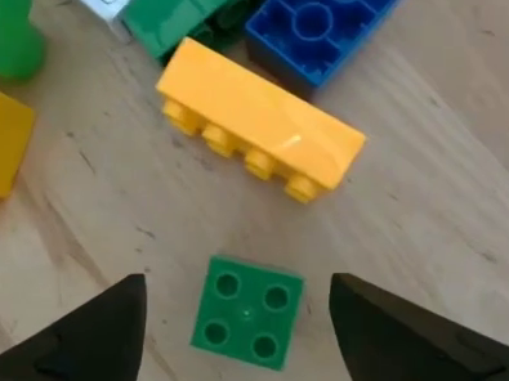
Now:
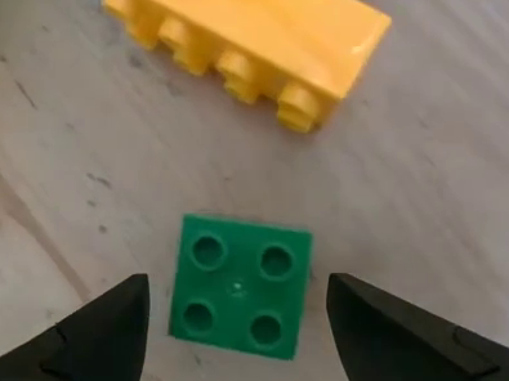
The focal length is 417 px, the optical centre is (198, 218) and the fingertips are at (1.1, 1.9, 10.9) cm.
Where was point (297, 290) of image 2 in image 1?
[289, 320]
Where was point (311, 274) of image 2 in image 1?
[301, 307]
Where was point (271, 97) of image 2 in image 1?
[280, 175]
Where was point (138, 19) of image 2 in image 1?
[188, 124]
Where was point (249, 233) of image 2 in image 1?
[258, 275]
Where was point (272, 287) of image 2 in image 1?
[271, 316]
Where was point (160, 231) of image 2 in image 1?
[191, 272]
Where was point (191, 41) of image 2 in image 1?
[227, 142]
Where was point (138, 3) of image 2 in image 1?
[189, 114]
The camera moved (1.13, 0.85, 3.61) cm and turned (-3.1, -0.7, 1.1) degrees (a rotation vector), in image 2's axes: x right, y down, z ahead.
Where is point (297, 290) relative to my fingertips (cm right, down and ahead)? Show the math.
In image 1: (289, 320)
Lens distortion: small
Without the rotation = (289, 320) rotated by (3.1, 0.7, -1.1) degrees = (295, 295)
Shift in y = 295 - 290 = 5 px, too small to triangulate
Depth by eye ≈ 10.0 cm
Right of the camera = (x - centre x) × depth / focal length = (297 - 198) × 10.0 / 417 = 2.4 cm
Down from the camera = (y - centre y) × depth / focal length = (290 - 218) × 10.0 / 417 = 1.7 cm
Offset = (right, down, depth) - fingertips = (2.4, 1.7, 10.0) - (1.1, 1.9, 10.9) = (1.3, -0.2, -0.9) cm
Would closing now pinch that exact spot? yes
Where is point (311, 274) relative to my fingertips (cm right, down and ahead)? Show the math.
In image 1: (301, 307)
Lens distortion: small
Without the rotation = (301, 307) rotated by (3.1, 0.7, -1.1) degrees = (307, 282)
Shift in y = 282 - 274 = 8 px, too small to triangulate
Depth by eye ≈ 11.5 cm
Right of the camera = (x - centre x) × depth / focal length = (311 - 198) × 11.5 / 417 = 3.1 cm
Down from the camera = (y - centre y) × depth / focal length = (274 - 218) × 11.5 / 417 = 1.5 cm
Offset = (right, down, depth) - fingertips = (3.1, 1.5, 11.5) - (1.1, 1.9, 10.9) = (2.0, -0.4, 0.6) cm
Would closing now pinch that exact spot? maybe
